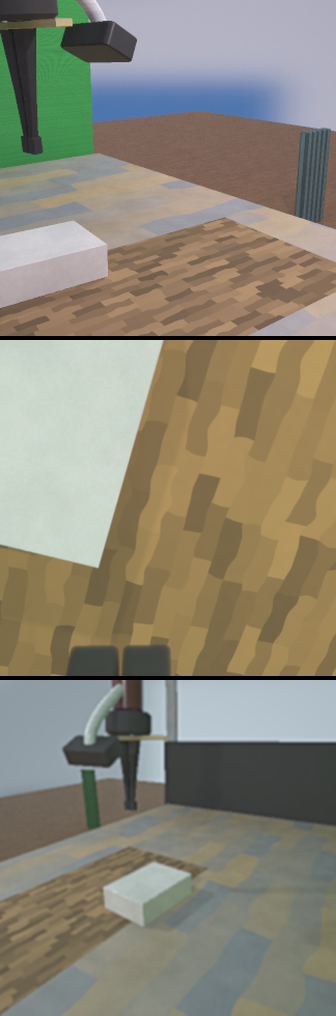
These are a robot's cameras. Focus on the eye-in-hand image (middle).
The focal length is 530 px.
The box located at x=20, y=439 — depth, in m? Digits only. 0.190
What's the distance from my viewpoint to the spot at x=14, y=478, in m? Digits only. 0.196
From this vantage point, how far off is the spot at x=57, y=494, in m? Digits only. 0.199
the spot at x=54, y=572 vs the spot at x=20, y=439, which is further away spot at x=54, y=572
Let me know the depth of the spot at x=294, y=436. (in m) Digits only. 0.230
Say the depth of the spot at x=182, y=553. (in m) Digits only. 0.254
